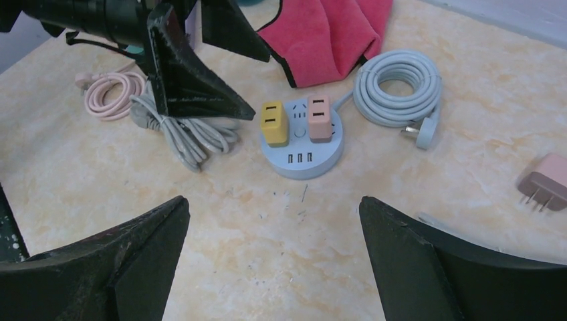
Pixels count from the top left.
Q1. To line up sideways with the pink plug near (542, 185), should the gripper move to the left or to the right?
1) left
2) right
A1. 2)

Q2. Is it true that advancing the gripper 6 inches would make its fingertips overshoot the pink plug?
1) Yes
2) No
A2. 1)

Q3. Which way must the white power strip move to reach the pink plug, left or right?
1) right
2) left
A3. 1)

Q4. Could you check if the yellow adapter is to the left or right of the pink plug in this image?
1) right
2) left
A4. 2)

